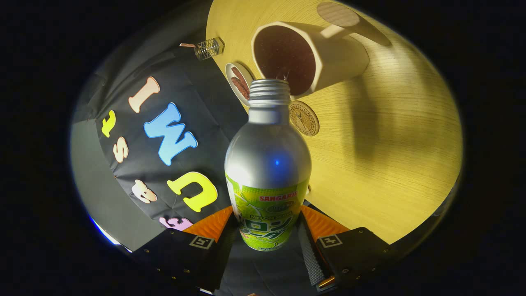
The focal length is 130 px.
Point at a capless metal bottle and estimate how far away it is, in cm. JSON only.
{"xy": [267, 159], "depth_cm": 7.7}
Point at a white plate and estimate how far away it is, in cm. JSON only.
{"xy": [243, 71], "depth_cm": 31.8}
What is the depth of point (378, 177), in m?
0.184
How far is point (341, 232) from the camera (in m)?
0.077
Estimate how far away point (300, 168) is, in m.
0.084
